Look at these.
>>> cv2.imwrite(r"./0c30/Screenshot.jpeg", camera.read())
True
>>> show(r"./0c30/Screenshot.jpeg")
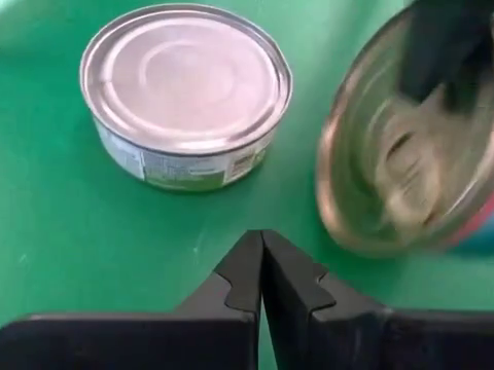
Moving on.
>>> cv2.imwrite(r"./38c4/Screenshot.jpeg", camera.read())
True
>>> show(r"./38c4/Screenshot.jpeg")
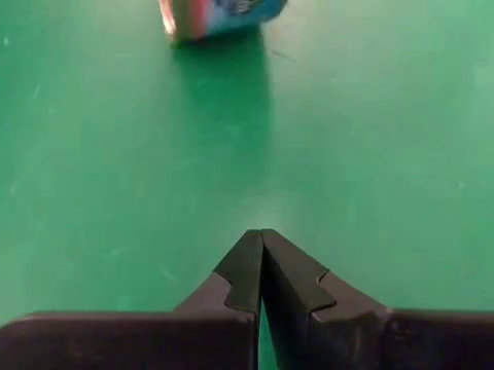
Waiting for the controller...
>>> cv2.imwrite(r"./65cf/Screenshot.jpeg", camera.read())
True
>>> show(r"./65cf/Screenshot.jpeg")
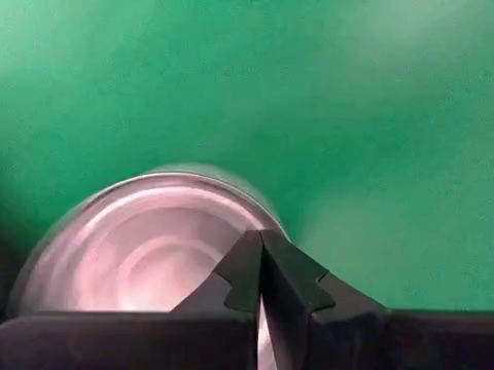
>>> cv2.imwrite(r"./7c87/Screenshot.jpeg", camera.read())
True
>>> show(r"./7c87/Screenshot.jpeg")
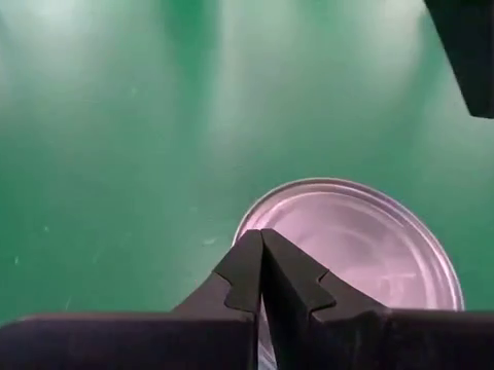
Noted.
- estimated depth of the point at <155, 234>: 153 millimeters
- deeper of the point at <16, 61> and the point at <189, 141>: the point at <16, 61>
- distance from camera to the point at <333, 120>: 213 millimeters
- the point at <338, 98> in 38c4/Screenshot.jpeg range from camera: 134 millimeters
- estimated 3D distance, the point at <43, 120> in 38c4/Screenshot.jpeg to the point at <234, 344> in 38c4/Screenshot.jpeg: 134 millimeters
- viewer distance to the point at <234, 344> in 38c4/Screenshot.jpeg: 35 millimeters
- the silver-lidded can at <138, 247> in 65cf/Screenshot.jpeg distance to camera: 132 millimeters
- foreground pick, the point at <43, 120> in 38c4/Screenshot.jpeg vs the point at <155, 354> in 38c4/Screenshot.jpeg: the point at <155, 354> in 38c4/Screenshot.jpeg
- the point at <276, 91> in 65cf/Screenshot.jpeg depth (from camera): 119 millimeters
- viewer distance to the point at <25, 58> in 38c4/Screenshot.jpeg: 146 millimeters
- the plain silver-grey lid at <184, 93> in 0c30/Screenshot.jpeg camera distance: 129 millimeters
